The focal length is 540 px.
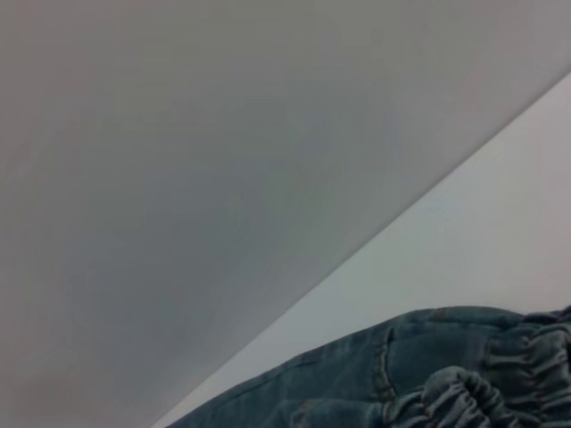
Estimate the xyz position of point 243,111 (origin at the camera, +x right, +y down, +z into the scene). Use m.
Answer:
(-0.032, -0.070, 0.362)

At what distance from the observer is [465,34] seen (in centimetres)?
34.7

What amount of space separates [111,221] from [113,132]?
78 mm

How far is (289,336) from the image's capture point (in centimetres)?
46.3

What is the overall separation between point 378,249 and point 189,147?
0.17 metres

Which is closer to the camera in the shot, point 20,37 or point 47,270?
point 20,37

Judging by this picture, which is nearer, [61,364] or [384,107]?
[384,107]

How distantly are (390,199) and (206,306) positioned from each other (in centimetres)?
18.7

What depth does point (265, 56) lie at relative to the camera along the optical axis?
0.34 metres

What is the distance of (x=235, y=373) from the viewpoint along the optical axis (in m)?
0.51

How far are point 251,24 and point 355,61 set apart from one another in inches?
2.78

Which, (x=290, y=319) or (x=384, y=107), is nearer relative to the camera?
(x=384, y=107)

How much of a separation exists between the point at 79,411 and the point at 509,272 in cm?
46.4

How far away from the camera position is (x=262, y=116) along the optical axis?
367mm

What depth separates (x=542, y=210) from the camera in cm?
31.5

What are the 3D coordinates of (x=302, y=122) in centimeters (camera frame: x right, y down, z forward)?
(0.7, -6.5, 37.3)

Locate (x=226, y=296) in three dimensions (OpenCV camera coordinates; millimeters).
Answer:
(-57, 71, 474)

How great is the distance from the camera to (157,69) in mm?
340

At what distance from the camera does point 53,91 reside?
0.34m

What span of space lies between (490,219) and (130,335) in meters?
0.33

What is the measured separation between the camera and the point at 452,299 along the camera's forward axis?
0.33 meters
